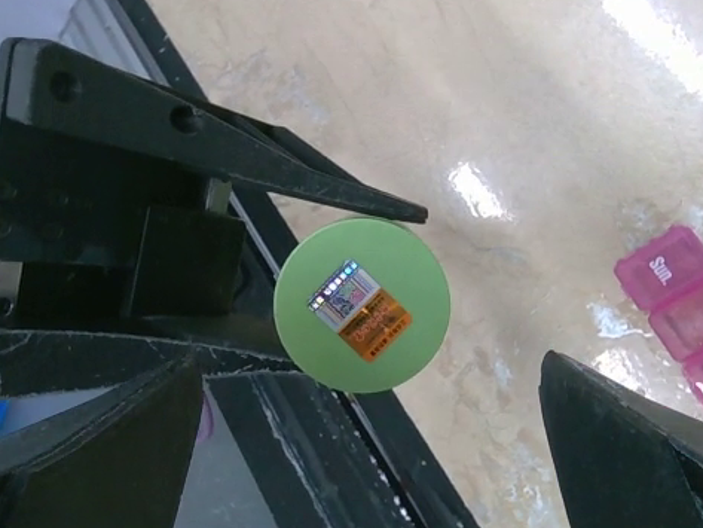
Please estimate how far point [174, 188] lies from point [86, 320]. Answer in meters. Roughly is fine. About 0.05 meters.
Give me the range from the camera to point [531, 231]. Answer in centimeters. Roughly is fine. About 33 centimeters.
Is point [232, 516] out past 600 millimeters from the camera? No.
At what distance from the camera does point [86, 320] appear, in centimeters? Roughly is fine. About 19 centimeters.
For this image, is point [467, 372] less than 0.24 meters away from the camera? No.
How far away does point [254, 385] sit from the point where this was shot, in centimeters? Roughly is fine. About 46 centimeters.
